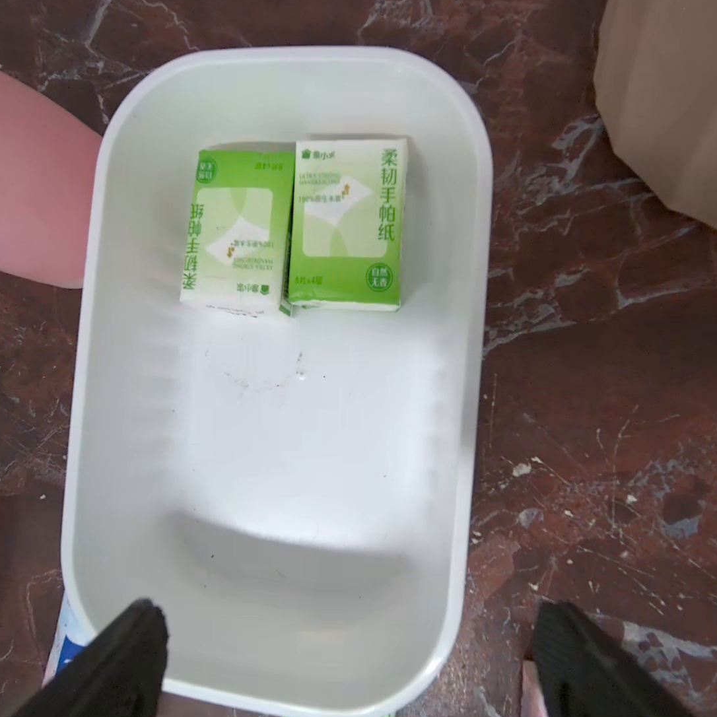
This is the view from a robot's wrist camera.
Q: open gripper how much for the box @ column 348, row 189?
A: approximately 5.2 cm
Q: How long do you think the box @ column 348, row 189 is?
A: approximately 7.4 cm
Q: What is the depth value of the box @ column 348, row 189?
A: approximately 20.8 cm
